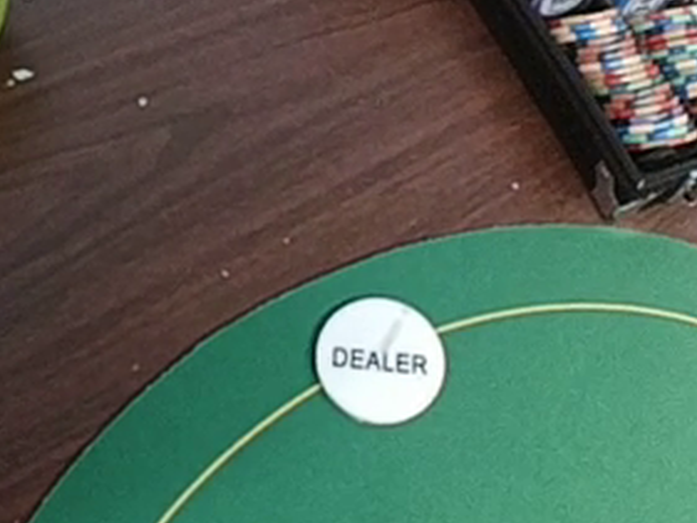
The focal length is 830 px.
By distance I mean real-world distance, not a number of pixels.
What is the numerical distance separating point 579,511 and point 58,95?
265 mm

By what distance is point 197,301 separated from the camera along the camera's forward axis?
30.1 centimetres

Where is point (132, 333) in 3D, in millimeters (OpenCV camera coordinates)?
(-77, 26, 291)

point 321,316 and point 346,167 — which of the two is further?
point 346,167

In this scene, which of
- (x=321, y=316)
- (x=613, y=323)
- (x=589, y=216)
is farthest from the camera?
(x=589, y=216)

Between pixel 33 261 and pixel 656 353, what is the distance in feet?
0.813

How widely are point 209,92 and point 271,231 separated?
7.0 cm

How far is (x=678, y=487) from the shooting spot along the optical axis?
302 millimetres

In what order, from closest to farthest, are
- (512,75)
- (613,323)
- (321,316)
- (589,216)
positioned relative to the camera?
(321,316), (613,323), (589,216), (512,75)

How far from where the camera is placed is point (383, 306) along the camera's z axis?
31.1 cm

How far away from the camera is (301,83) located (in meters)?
0.354

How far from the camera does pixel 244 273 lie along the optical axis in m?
0.310

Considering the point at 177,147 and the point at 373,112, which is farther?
the point at 373,112

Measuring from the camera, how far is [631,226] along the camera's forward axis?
353mm

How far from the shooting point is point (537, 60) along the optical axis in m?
0.362

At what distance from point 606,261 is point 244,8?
196mm

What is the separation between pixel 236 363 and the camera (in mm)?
292

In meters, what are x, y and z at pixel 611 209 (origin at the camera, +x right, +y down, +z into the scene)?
(0.113, -0.021, 0.346)

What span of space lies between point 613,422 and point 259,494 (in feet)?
0.452

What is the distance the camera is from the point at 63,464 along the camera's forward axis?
26.6cm

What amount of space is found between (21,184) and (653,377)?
0.263m

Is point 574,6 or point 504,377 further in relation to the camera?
point 574,6

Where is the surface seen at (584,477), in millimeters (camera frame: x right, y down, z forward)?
(89, 79, 297)
